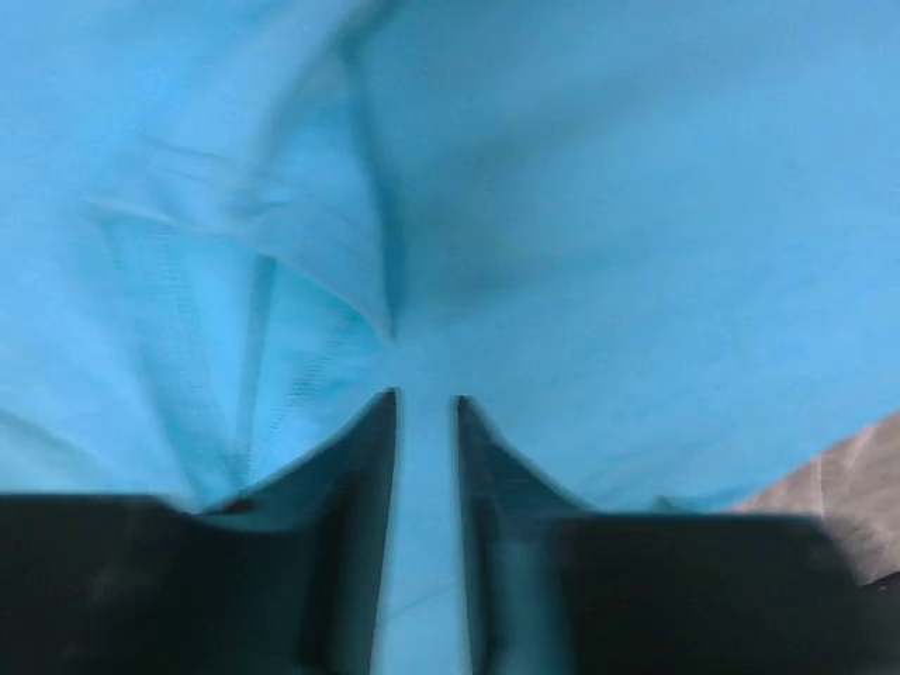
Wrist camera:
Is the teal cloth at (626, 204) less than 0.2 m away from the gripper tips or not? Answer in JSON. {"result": true}
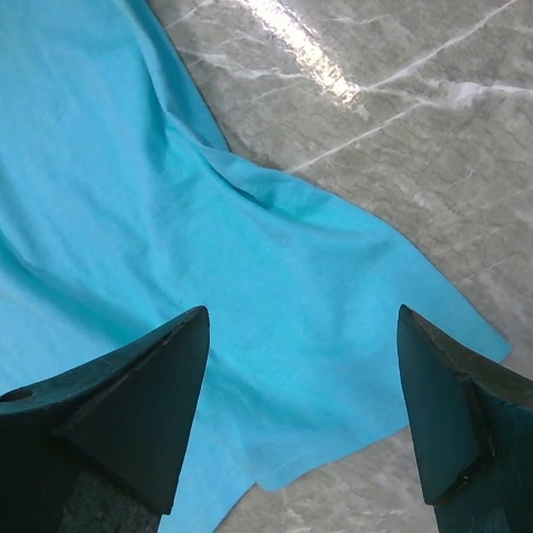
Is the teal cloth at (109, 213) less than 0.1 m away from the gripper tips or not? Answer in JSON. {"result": false}
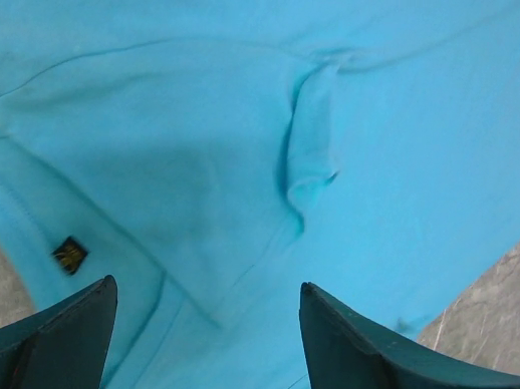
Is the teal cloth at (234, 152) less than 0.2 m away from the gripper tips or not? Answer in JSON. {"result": true}
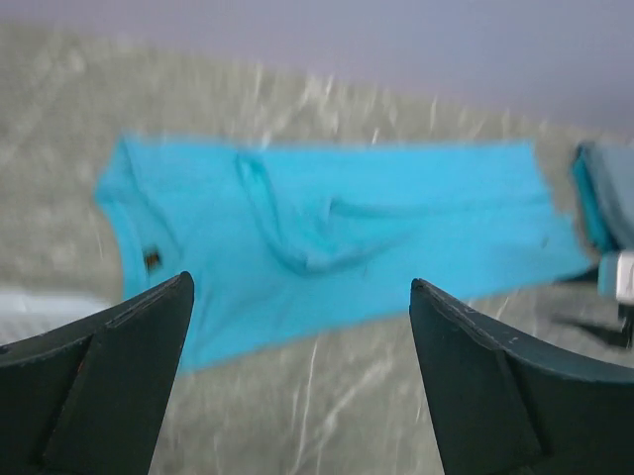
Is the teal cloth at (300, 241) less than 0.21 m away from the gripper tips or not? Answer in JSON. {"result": false}
